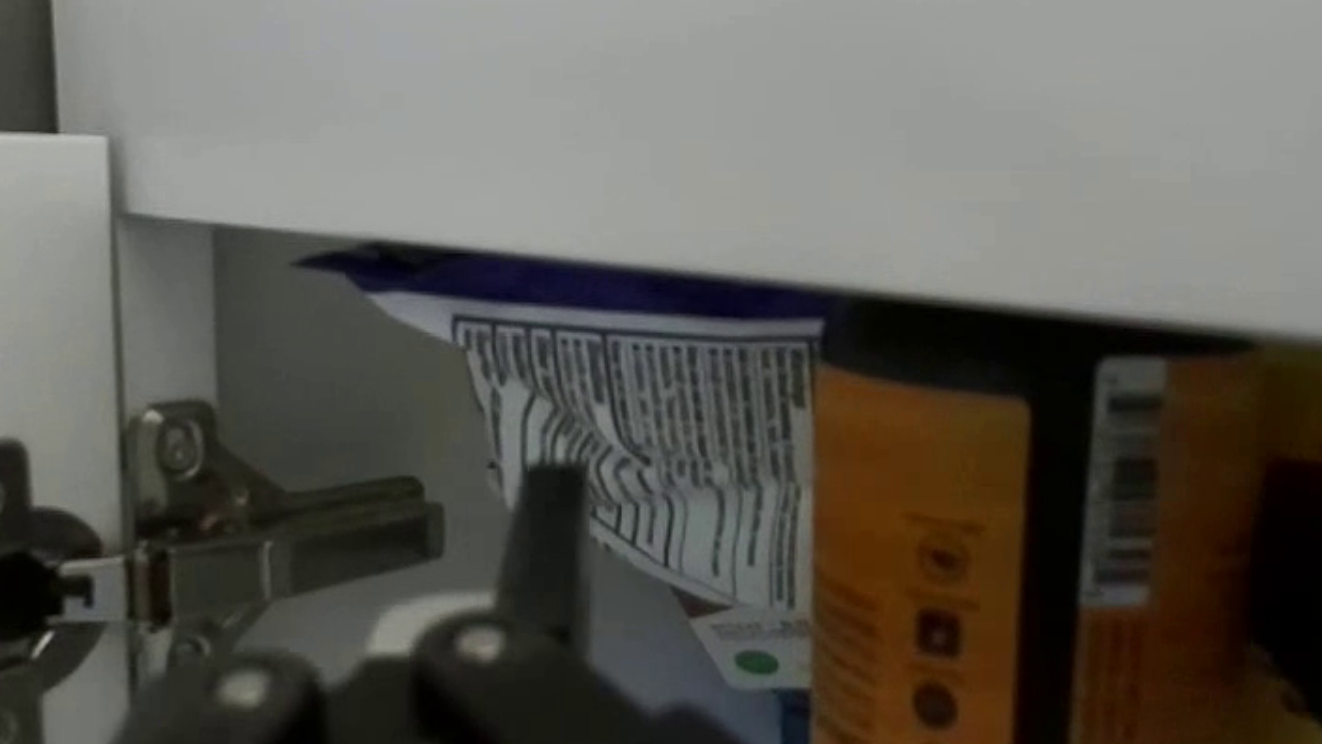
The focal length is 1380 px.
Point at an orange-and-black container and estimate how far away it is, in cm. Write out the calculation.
Location: (1037, 444)
Opposite edges: (815, 567), (1241, 572)
Span in pixels = sqrt((1241 - 815)**2 + (572 - 567)**2) = 426 px
True span ~ 4.4 cm
Distance = focal length * true span / span in pixels = 1380 * 4.4 / 426 = 14.3 cm
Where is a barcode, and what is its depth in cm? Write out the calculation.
Location: (1122, 481)
Opposite edges: (1113, 606), (1131, 360)
Span in pixels = sqrt((1131 - 1113)**2 + (606 - 360)**2) = 247 px
True span ~ 2.5 cm
Distance = focal length * true span / span in pixels = 1380 * 2.5 / 247 = 14.0 cm
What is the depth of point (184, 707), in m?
0.11
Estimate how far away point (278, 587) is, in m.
0.28
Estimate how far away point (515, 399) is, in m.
0.24
